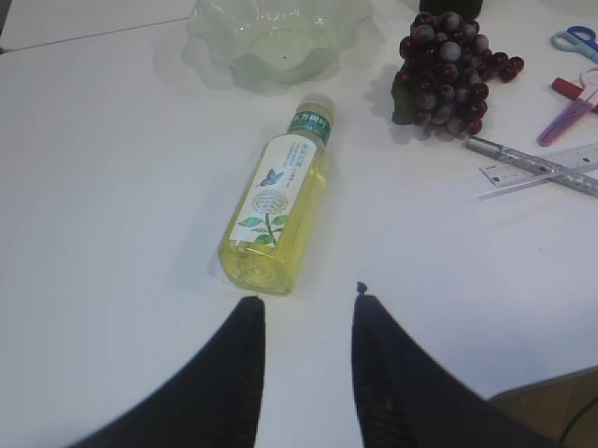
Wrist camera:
the bottle at [264, 242] along-axis offset from the fingertips: 21.1 cm.
side shift to align with the bottle at [264, 242]: 3.0 cm to the left.
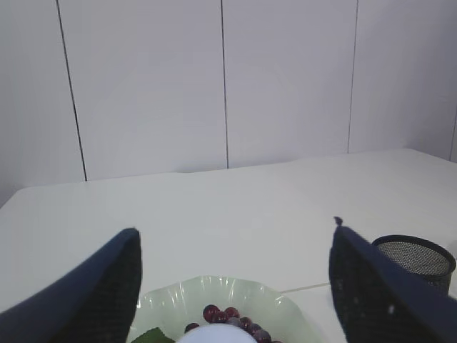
the plate at [168, 307] along-axis offset from the fingertips: 21.9 cm.
side shift to align with the plate at [168, 307]: 7.3 cm to the left.
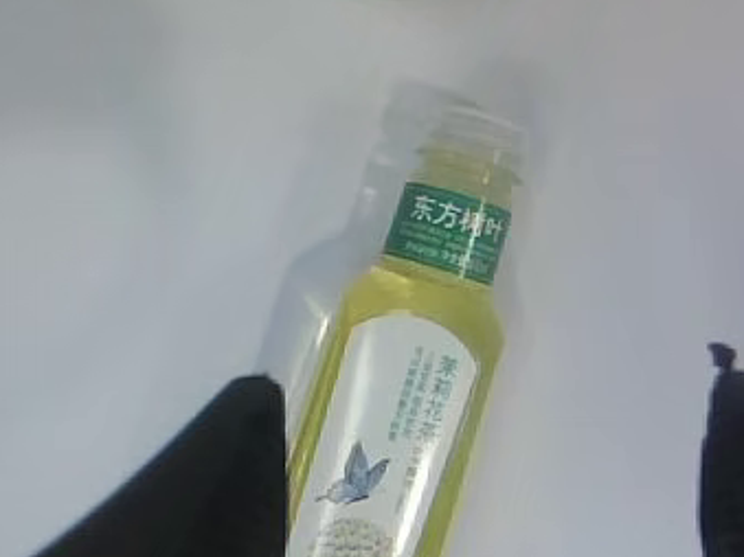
the bottle at [391, 417] along-axis offset from the fingertips: 19.6 cm.
side shift to align with the bottle at [391, 417]: 3.1 cm to the left.
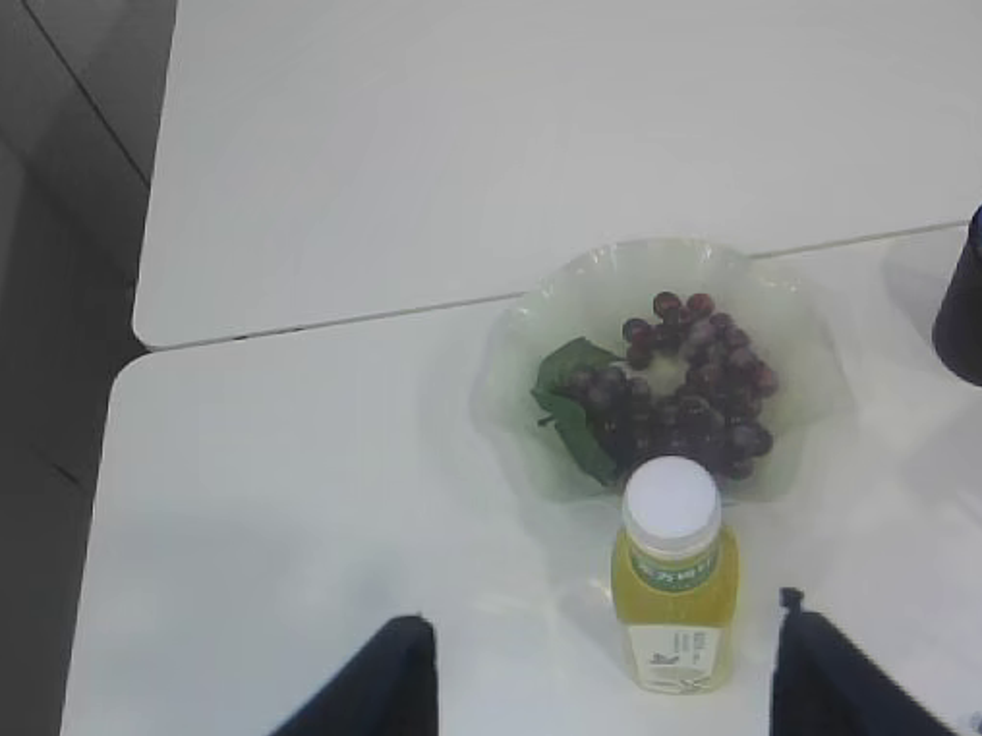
the bottle at [673, 559] along-axis offset from the fingertips: 24.9 cm.
side shift to align with the bottle at [673, 559]: 3.2 cm to the right.
